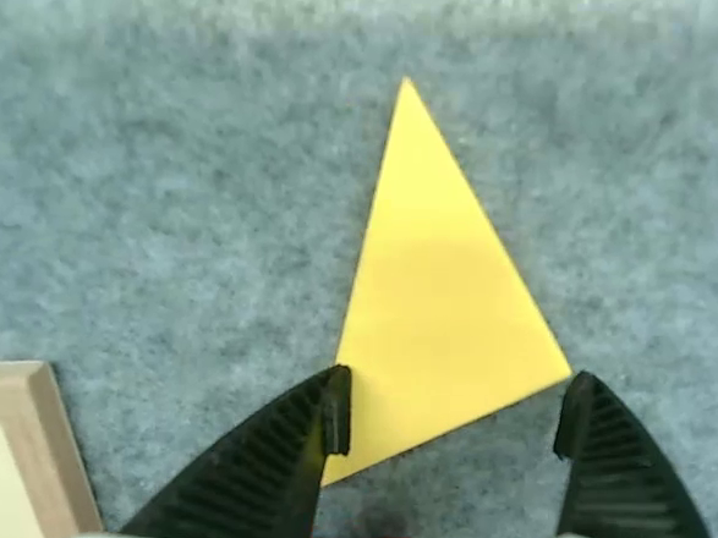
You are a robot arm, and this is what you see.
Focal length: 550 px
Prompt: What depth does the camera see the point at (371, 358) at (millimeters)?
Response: 117 mm

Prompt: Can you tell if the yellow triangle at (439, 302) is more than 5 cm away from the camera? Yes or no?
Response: Yes

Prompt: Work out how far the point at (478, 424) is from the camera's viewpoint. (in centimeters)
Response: 12.9 cm

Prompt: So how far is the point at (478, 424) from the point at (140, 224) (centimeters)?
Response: 8.8 cm

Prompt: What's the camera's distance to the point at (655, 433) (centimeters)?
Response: 12.7 cm

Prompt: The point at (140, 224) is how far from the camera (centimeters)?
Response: 11.9 cm

